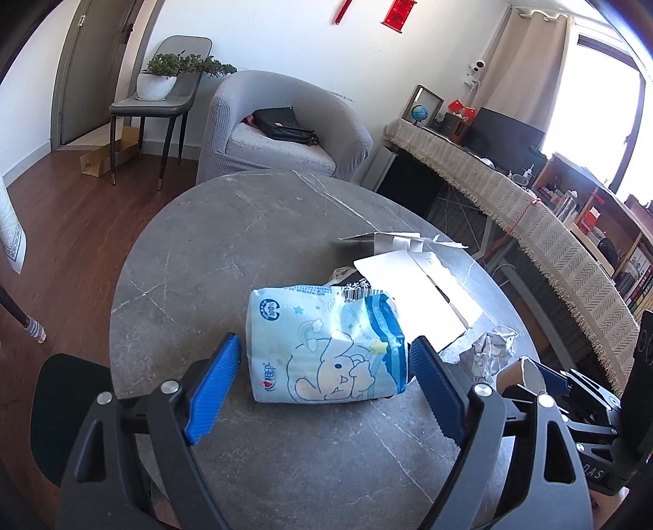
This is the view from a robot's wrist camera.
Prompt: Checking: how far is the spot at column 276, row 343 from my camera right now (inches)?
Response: 4.3 in

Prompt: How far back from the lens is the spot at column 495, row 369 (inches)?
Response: 5.5 in

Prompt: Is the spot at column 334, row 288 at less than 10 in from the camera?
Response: Yes

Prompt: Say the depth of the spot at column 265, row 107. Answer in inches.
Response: 44.7 in

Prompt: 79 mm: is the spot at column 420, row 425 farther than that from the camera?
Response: Yes

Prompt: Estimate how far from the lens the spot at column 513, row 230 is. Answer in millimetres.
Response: 717 mm

